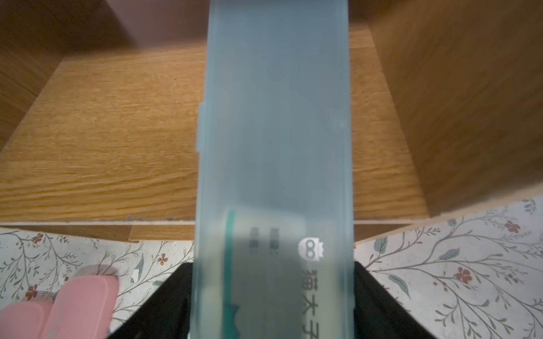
The distance from the camera to point [378, 69] is 14.0 centimeters.
Point [463, 214] appears at a camera distance of 8.7 centimeters.
The z-distance from the camera to point [373, 161] is 11.4 centimeters.
Along the camera's viewing axis, point [494, 170] is 6.7 centimeters out.
Point [294, 30] appears at a camera distance of 9.7 centimeters.
In camera coordinates, point [431, 93] has a depth of 9.5 centimeters.
Seen from the camera, point [395, 112] lies at a depth of 12.4 centimeters.
